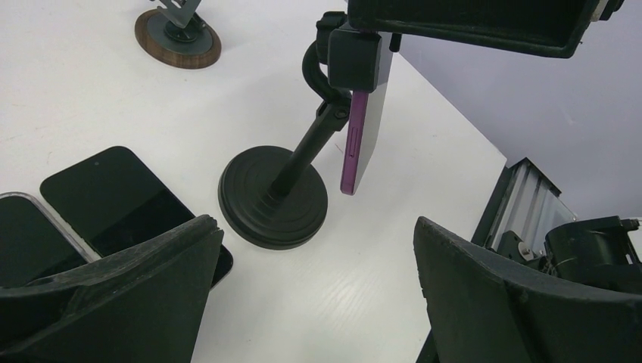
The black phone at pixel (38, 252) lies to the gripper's left.
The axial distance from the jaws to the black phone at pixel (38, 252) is 2 centimetres.
